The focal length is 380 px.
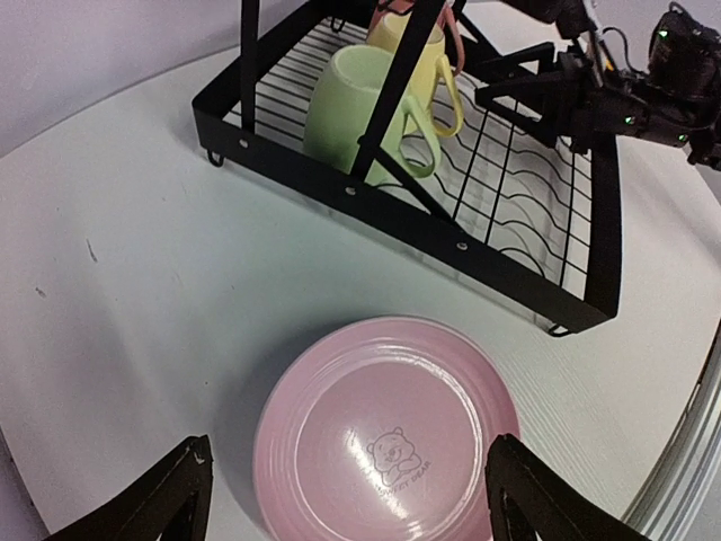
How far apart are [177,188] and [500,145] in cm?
34.9

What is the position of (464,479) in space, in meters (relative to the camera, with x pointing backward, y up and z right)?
(-0.255, -0.166, 0.089)

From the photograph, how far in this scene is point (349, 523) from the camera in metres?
0.22

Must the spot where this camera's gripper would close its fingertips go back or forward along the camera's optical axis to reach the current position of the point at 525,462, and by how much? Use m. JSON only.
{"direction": "back", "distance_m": 0.019}

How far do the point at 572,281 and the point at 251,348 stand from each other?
33.0 cm

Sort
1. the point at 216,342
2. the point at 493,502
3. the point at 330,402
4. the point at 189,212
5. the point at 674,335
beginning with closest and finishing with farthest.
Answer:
the point at 493,502, the point at 330,402, the point at 216,342, the point at 189,212, the point at 674,335

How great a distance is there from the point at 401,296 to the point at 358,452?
0.444ft

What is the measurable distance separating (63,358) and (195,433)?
13.1 centimetres

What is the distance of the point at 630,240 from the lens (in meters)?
0.41

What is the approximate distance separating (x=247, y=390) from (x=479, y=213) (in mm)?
265

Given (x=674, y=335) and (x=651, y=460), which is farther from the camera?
(x=674, y=335)

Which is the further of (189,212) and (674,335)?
(674,335)

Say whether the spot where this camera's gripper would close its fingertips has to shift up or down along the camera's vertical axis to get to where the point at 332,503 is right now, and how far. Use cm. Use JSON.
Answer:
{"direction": "down", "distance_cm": 11.1}

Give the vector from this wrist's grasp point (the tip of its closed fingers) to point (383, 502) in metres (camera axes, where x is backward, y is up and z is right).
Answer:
(-0.144, -0.117, 0.025)

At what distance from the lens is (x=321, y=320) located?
30.5 cm

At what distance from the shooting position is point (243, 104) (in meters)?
0.26

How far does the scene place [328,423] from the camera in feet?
0.82

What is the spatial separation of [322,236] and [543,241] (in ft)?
0.75

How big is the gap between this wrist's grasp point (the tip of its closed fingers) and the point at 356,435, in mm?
172

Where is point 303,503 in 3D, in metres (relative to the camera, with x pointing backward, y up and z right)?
(-0.220, -0.159, -0.030)

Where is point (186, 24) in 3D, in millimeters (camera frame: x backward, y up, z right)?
(-365, 284, -193)

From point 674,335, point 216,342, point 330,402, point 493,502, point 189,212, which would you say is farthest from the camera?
point 674,335

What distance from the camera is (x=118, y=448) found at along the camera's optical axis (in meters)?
0.23

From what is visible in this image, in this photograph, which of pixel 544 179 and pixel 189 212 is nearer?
pixel 189 212

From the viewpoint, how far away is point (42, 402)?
232 millimetres

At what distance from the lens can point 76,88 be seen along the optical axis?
1.093ft

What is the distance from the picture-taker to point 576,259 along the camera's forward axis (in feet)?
1.24
